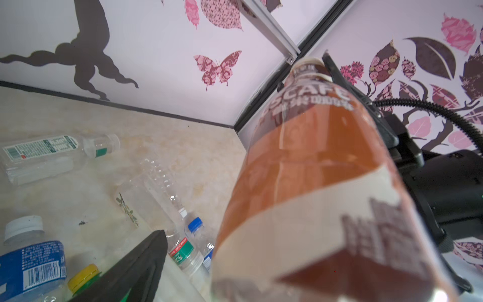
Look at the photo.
Input: Check the distance from my fingertips to the brown Nescafe bottle seen at (324, 252). In inches, please.
Output: About 2.7 inches.
Input: Check the distance from my fingertips to the cap seen at (197, 222). In inches, please.
Output: About 13.0 inches.
